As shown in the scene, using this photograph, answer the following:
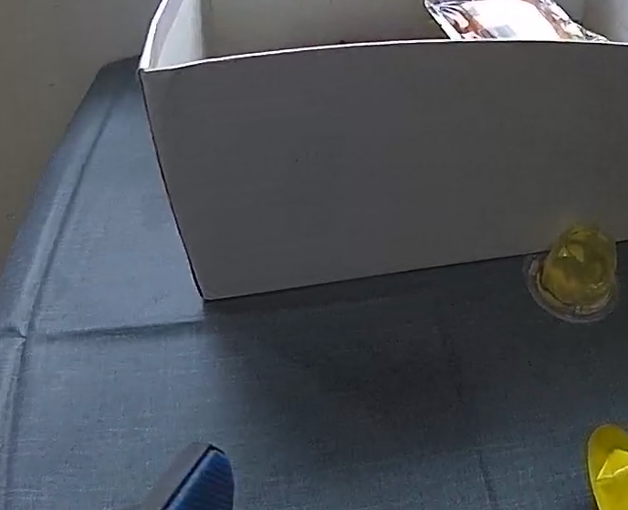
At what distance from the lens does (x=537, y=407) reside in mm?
211

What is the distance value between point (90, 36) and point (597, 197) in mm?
439

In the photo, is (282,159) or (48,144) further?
(48,144)

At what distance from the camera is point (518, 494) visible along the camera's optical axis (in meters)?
0.19

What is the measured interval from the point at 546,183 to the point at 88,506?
242 mm

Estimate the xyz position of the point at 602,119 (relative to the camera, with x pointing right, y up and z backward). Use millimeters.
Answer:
(120, 60, -212)

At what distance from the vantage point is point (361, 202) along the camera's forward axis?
234mm

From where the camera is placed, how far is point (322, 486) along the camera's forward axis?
199 mm

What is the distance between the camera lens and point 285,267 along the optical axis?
257mm

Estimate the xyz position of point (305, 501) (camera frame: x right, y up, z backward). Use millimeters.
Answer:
(-7, -90, -196)

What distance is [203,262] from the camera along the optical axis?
0.818ft

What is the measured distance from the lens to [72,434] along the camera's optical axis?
0.731 feet

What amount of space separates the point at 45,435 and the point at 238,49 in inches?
10.96

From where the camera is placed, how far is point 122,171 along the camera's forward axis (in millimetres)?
350

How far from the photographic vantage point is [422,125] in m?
0.21

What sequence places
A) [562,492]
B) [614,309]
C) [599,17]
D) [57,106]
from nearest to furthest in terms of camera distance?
[562,492]
[614,309]
[599,17]
[57,106]

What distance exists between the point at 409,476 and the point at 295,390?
0.06 meters

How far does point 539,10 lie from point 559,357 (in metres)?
0.22

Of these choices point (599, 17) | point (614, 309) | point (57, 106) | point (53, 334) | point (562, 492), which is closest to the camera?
point (562, 492)

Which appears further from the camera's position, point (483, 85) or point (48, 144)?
point (48, 144)

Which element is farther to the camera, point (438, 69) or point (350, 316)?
point (350, 316)

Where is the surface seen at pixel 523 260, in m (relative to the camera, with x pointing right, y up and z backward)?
(0.105, -0.002, -0.268)

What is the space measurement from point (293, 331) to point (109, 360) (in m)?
0.09
